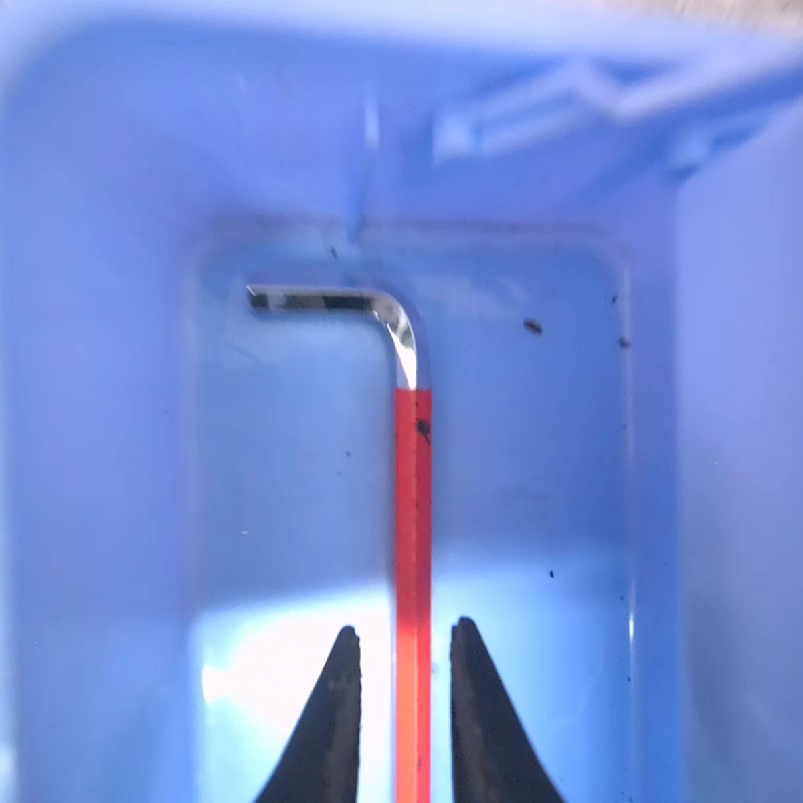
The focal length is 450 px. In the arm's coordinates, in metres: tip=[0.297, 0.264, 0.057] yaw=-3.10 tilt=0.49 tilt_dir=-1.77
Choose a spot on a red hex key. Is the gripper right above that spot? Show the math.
Red hex key: pixel (413, 500)
Going straight down, the gripper lands at: (375, 576)
Error right in the image ≈ 0.011 m
Error up in the image ≈ 0.022 m
Image right, in the arm's axes = (cos(yaw), sin(yaw)) = (cos(-3.10), sin(-3.10)) = (-0.999, -0.042)
Image up, in the arm's axes = (-sin(yaw), cos(yaw)) = (0.042, -0.999)
Move = error right * image right + error up * image up = 0.011 * (-0.999, -0.042) + 0.022 * (0.042, -0.999) = (-0.010, -0.022) m
New position = tip + move = (0.297, 0.264) + (-0.010, -0.022) = (0.287, 0.242) m
Length of the move = sqrt((-0.010)^2 + (-0.022)^2) = 0.024 m
Lined up (within 0.02 m)? 0.024 >= 0.02, so no
